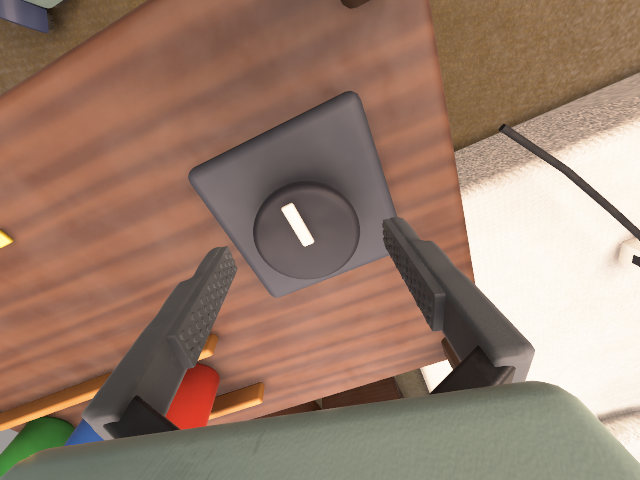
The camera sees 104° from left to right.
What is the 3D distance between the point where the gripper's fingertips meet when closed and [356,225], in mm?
41

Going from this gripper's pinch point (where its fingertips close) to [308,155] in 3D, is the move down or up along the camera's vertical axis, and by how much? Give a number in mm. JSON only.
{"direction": "up", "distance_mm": 59}

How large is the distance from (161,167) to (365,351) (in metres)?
0.264

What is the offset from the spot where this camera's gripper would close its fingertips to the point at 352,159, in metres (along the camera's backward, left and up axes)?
(-0.037, -0.029, 0.058)

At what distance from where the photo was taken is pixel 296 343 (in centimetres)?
27.3

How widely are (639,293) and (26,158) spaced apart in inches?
62.13

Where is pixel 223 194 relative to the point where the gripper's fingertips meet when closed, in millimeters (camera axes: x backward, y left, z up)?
(-44, 62, 35)

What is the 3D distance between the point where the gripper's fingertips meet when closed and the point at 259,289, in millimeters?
119

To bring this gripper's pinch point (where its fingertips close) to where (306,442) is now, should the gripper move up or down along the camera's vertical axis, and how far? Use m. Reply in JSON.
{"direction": "down", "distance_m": 0.025}

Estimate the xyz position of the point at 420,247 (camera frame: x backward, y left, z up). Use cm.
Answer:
(-9.8, -3.9, -0.3)

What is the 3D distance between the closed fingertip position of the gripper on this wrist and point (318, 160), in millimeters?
68

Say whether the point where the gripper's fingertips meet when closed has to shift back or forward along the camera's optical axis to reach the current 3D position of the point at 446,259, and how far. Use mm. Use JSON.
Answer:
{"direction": "back", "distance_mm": 45}

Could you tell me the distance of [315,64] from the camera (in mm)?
152

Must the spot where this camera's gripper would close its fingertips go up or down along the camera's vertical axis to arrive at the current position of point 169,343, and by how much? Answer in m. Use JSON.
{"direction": "down", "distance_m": 0.030}

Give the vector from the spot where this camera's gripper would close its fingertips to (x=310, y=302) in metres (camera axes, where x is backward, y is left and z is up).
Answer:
(-0.111, 0.003, -0.058)

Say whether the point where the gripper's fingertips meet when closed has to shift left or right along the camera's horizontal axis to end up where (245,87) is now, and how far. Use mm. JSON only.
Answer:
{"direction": "left", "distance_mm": 39}

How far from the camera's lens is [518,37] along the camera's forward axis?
0.806 m

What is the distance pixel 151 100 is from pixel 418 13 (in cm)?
16.6

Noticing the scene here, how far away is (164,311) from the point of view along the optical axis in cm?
9.1

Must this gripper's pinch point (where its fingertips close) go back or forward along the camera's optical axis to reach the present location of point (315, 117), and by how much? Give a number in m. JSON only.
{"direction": "forward", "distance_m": 0.024}
